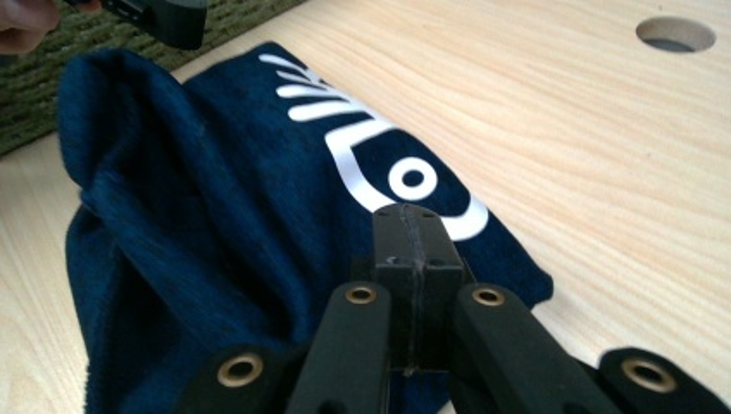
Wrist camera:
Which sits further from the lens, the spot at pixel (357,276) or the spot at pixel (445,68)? the spot at pixel (445,68)
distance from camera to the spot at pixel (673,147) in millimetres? 216 mm
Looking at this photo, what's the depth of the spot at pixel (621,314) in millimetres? 166 mm
